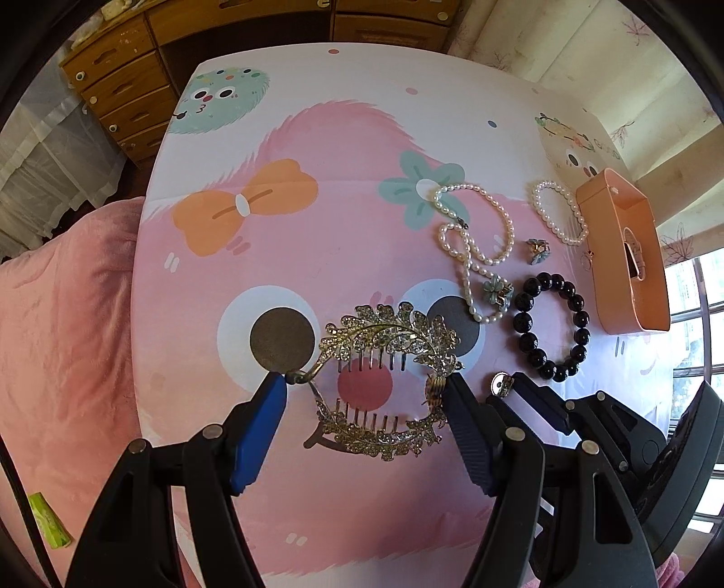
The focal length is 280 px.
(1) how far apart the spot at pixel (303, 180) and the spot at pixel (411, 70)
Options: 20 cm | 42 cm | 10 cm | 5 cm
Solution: 20 cm
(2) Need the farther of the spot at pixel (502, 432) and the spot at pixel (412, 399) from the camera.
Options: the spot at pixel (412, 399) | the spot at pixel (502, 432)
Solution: the spot at pixel (412, 399)
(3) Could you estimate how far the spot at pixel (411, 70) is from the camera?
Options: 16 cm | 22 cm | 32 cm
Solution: 22 cm
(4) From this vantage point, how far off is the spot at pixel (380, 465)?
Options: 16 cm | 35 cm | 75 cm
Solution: 16 cm
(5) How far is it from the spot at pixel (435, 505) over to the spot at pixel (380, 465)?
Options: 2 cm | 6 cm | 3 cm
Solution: 6 cm
